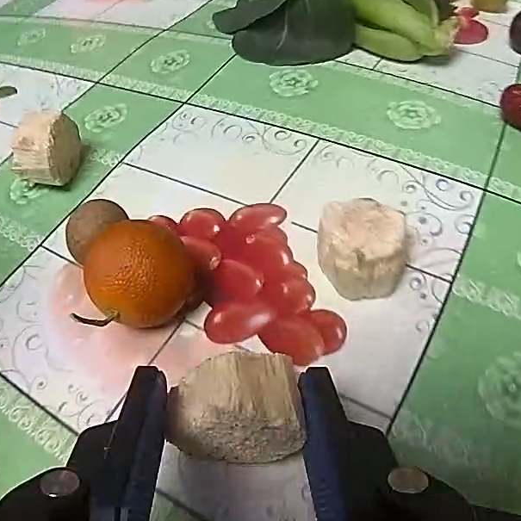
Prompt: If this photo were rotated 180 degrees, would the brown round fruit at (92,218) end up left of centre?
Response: No

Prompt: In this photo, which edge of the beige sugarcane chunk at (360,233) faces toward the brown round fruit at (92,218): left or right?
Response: Left

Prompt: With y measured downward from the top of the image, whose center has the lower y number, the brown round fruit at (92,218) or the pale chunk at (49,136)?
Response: The pale chunk

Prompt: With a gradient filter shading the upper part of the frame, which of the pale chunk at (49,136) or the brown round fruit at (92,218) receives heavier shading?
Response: The pale chunk

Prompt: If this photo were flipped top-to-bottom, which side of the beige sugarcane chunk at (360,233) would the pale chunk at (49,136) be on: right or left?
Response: Left

